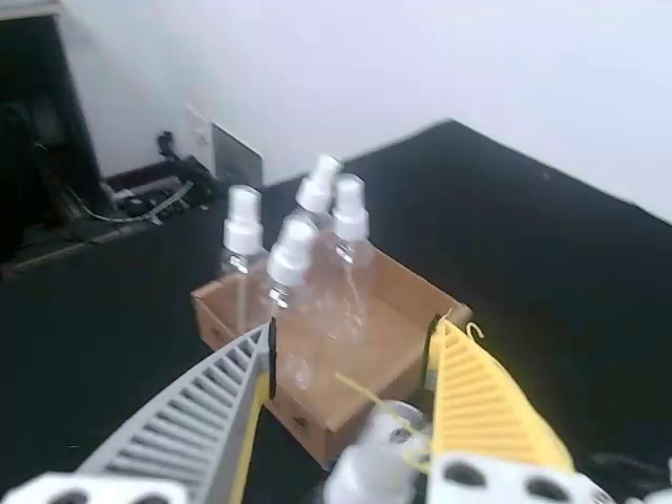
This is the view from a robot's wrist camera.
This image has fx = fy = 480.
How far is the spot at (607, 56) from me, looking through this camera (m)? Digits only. 0.58
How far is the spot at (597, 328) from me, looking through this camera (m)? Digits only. 0.45
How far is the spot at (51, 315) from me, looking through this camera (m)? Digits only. 0.44
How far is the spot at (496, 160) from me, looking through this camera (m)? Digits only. 0.71
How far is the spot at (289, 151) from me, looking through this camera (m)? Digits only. 1.24
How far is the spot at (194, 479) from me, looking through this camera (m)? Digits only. 0.08
